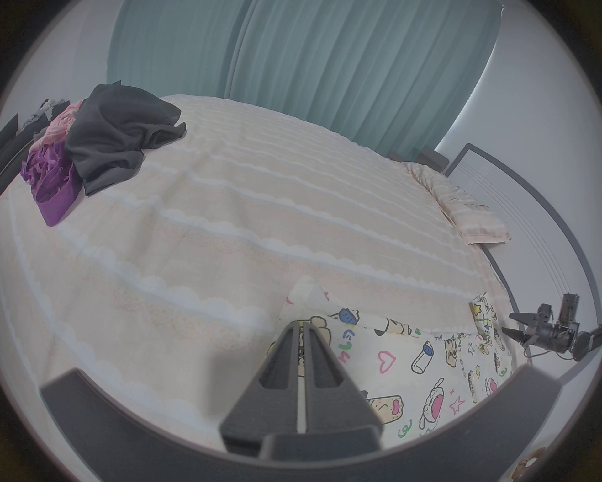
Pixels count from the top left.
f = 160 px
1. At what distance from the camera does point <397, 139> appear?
109.1 cm.
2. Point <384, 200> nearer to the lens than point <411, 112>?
Yes.
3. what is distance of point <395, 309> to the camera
16.2 cm.
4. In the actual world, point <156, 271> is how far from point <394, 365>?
21.4 cm.
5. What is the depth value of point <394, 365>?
10.5 cm.
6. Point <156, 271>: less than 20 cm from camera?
Yes.
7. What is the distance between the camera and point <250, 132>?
38.6 cm.
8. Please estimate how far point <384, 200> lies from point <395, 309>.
28.1 cm.
